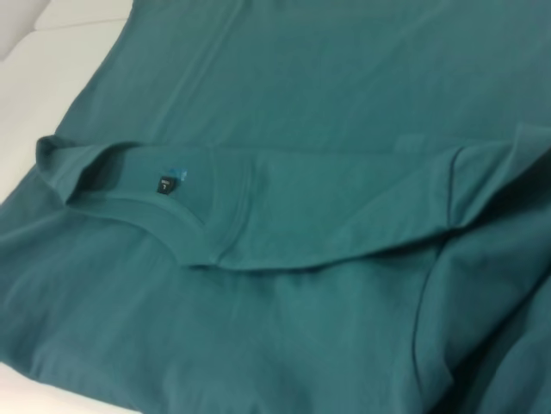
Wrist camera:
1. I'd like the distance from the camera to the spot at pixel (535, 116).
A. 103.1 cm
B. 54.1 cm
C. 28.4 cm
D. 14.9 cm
C
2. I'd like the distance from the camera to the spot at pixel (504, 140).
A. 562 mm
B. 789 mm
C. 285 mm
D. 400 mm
C
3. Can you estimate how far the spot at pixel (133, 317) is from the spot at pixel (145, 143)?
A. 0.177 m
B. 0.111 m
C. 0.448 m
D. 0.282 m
A
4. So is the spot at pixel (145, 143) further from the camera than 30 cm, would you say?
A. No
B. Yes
B
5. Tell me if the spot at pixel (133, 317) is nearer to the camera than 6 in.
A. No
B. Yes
A
